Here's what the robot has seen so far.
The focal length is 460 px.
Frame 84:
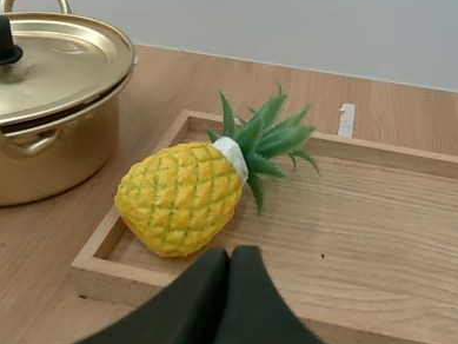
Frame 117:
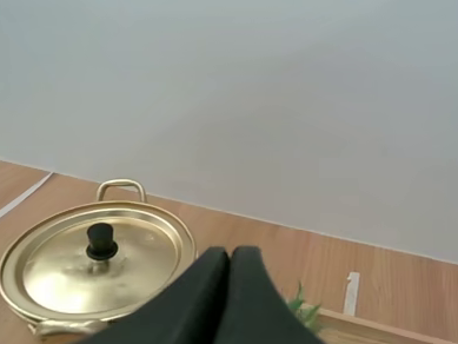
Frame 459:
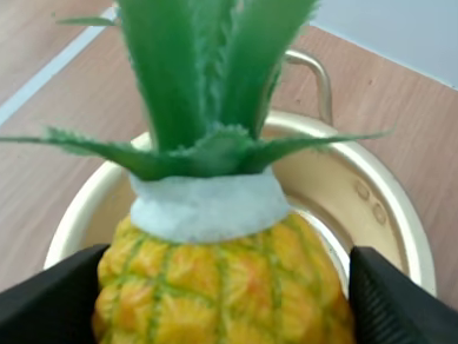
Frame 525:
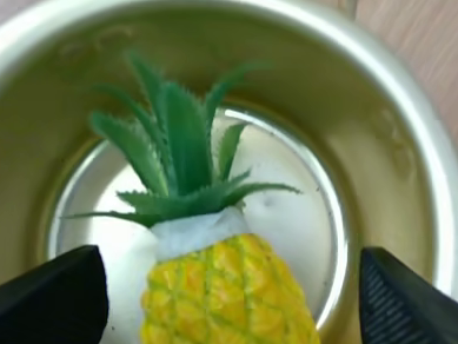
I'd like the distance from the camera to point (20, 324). approximately 8.7 centimeters
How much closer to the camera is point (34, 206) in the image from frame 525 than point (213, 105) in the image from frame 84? 23.8 centimeters
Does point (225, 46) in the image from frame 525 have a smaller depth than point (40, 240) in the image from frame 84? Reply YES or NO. YES
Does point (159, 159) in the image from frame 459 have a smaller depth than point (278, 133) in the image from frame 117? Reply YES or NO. YES
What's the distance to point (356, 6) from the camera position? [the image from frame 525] approximately 22.9 centimeters
